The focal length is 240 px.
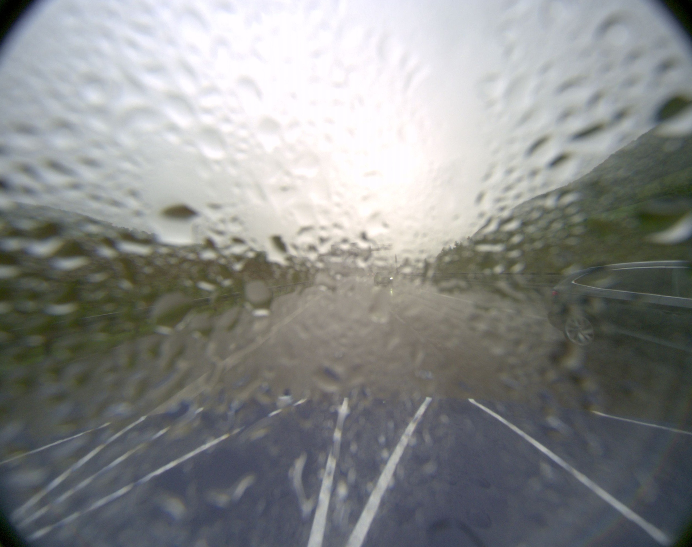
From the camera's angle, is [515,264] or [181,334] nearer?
[181,334]

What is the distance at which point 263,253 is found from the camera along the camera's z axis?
43529mm

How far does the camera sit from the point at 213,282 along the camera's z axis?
1925 centimetres

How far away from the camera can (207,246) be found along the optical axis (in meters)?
35.0

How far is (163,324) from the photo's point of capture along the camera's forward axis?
1004 cm

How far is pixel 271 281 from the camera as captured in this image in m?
31.5

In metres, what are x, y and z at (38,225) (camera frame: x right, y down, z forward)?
(-22.00, -3.63, 17.31)

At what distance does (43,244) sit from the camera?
1210 cm

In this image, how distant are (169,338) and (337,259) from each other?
2427 inches

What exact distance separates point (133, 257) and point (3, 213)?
26.0 feet

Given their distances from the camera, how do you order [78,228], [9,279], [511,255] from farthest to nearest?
[511,255], [78,228], [9,279]

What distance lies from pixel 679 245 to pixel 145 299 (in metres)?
48.7

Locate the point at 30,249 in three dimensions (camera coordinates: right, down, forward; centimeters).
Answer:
(-1442, -120, 1106)

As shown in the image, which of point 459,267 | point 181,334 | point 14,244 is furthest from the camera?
point 459,267

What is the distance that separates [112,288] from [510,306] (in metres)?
15.9

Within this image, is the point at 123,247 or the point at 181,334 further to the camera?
the point at 123,247

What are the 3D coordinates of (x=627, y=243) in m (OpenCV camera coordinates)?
(38.26, -4.41, 33.16)

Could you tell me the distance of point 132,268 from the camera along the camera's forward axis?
48.2ft

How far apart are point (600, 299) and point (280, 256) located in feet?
157

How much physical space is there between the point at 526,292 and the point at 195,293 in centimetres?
1710

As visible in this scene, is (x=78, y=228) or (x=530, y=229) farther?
(x=530, y=229)

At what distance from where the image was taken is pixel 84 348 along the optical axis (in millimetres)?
6903

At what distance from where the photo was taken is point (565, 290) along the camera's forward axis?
484 cm
